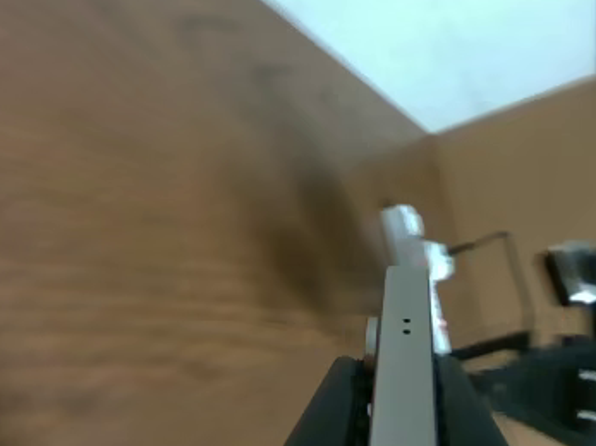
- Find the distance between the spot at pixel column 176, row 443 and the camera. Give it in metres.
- 0.320 m
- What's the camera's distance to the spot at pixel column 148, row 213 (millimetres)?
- 351 mm
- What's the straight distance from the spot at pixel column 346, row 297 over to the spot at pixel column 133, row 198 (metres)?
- 0.272 m
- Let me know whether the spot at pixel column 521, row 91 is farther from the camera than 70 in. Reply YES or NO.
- NO
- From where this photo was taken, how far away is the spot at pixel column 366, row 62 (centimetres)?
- 76.6 cm
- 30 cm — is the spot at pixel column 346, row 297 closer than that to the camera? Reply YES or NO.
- NO
